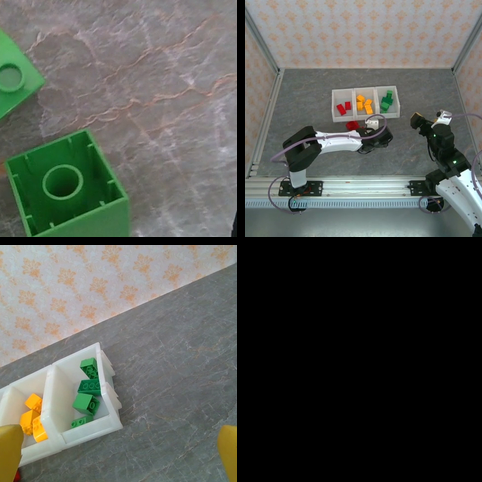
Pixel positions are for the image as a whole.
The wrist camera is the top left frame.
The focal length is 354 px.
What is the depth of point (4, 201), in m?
0.129
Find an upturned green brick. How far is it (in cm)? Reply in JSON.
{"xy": [70, 212], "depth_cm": 11.1}
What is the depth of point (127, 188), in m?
0.137
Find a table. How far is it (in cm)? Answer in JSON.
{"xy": [218, 7], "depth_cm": 15.0}
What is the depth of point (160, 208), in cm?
13.8
